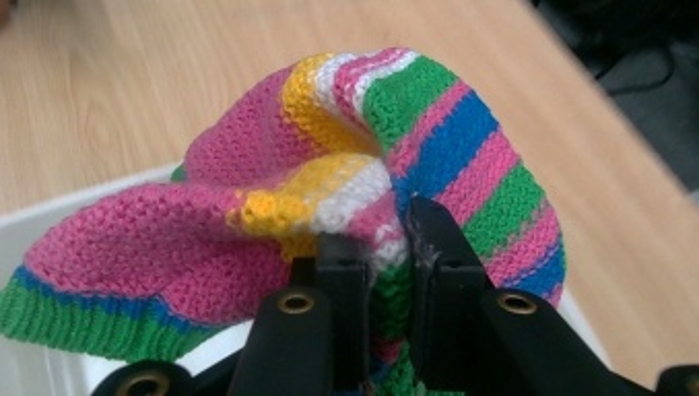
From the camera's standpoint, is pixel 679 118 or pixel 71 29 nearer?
pixel 71 29

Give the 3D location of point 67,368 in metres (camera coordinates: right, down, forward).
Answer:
(-0.162, 0.098, 0.247)

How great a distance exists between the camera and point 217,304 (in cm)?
10.2

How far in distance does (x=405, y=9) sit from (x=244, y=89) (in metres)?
0.21

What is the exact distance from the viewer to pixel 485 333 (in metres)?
0.07

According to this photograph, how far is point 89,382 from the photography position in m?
0.25

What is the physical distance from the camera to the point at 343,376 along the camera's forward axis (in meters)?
0.08

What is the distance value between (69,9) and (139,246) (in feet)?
1.31

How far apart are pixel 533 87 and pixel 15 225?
451 millimetres

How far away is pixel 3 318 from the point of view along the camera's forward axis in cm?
9.4

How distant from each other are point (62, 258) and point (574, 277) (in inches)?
14.36

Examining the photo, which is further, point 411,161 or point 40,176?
point 40,176

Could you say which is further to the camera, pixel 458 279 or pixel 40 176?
pixel 40 176

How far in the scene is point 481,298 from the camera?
0.237ft

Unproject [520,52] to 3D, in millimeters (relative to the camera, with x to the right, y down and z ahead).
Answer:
(183, -156, 492)

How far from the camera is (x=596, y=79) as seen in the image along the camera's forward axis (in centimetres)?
150.1

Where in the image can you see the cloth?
[312,223]

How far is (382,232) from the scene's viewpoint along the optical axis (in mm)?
87
